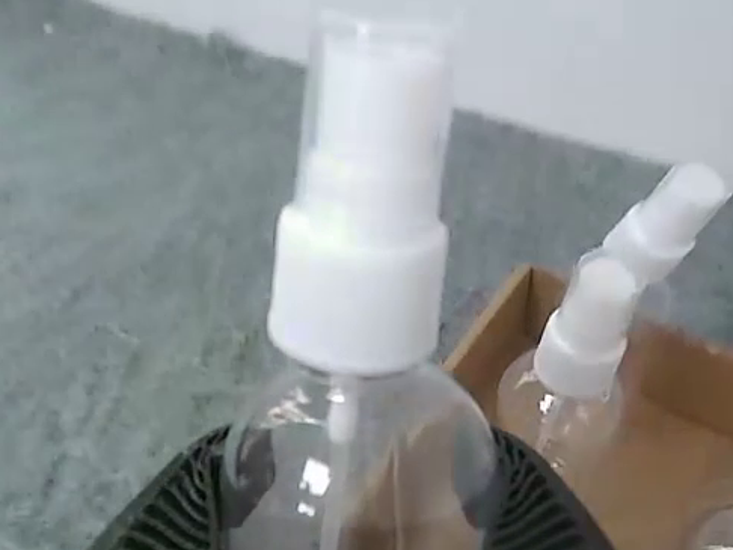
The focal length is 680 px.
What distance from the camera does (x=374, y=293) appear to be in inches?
3.61

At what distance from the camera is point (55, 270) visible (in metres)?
0.442

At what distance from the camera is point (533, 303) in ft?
1.283

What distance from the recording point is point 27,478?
33.5 centimetres

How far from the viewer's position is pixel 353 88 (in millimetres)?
85

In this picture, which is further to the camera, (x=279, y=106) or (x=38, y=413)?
(x=279, y=106)

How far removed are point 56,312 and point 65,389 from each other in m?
0.062

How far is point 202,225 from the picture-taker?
0.466 metres

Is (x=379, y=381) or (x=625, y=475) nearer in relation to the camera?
(x=379, y=381)

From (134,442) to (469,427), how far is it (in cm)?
28.0

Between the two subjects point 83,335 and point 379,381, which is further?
point 83,335

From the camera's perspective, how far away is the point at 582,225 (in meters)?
0.473

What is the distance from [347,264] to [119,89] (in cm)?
54.5

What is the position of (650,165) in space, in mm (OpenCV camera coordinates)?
(215, -83, 511)

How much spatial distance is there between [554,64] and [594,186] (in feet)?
0.342

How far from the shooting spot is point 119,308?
0.421m

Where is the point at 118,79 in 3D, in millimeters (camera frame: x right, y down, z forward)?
(-205, -162, 583)

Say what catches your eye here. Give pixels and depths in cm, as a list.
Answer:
- held bottle (352, 448): 9.8 cm
